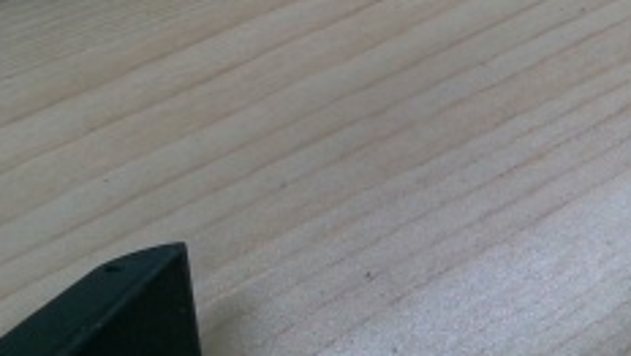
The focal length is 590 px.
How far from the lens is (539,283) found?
0.273 ft

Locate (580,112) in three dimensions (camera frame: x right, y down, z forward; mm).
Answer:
(46, -12, 99)

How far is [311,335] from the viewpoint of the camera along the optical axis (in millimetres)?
85

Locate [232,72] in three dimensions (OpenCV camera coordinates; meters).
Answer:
(-0.015, -0.019, 0.115)

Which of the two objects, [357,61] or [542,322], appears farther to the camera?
[357,61]

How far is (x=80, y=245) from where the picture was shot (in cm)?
9.9

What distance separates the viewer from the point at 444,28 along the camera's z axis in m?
0.114

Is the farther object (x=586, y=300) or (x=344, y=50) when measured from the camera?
(x=344, y=50)

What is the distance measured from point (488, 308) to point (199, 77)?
0.067 meters

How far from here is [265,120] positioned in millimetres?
107

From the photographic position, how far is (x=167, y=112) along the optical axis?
0.112m

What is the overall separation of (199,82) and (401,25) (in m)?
0.039

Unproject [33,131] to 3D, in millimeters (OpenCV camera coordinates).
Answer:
(-48, -8, 113)

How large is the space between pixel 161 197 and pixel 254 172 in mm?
15

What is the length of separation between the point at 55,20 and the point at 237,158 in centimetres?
5.2

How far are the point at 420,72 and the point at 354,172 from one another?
24 mm

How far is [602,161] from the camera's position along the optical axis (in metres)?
0.093

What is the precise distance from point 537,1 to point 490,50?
0.054ft

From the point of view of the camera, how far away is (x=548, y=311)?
0.265 feet

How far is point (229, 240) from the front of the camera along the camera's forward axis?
0.096 metres

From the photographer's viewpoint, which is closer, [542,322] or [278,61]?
[542,322]
